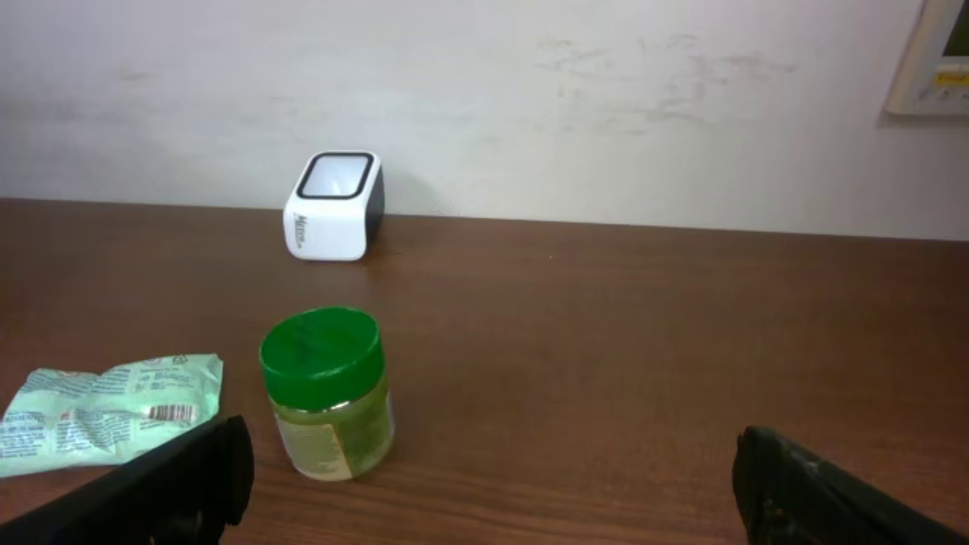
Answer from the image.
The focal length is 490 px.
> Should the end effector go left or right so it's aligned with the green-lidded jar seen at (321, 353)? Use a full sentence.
The side of the gripper that the green-lidded jar is on is the left.
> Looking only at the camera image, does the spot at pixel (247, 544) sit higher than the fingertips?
No.
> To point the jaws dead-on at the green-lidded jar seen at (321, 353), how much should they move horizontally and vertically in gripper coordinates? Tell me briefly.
Shift 3.4 inches to the left and 3.0 inches down.
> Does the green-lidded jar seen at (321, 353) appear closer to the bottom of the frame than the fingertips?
No.
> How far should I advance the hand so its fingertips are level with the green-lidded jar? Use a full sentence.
Only counting the approach direction, the green-lidded jar is forward of the fingertip plane by 5.8 inches.
